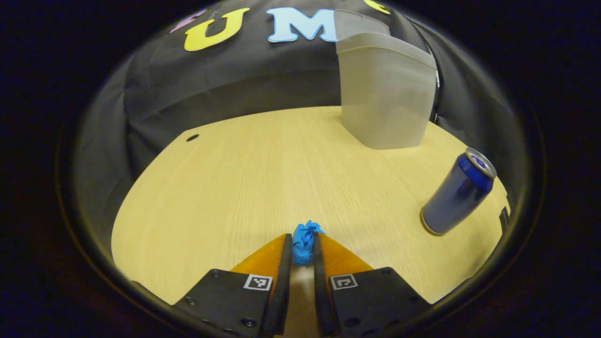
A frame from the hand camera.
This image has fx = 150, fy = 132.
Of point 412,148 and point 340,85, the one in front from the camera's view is point 412,148.
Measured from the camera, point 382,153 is 11.4 in away.
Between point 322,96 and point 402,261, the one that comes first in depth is point 402,261.
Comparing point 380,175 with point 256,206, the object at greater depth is point 380,175.
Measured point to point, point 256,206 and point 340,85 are 27.0 in apart.
